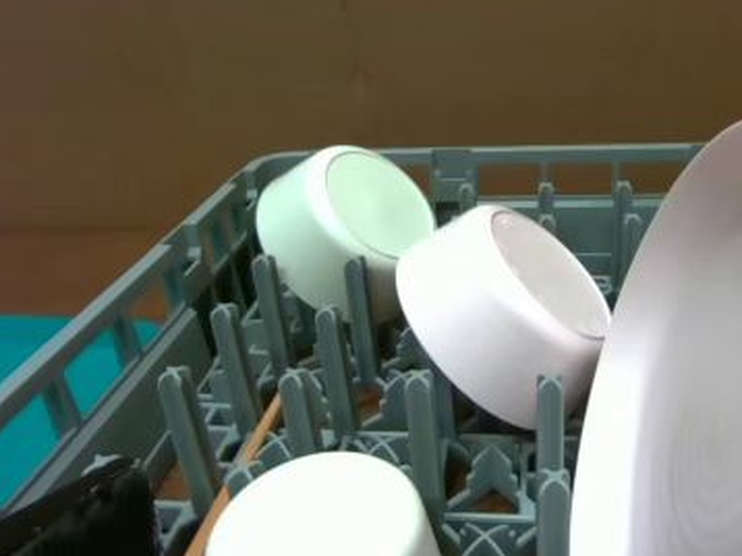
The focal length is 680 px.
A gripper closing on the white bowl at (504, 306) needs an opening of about 101mm.
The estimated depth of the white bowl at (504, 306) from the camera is 289mm.
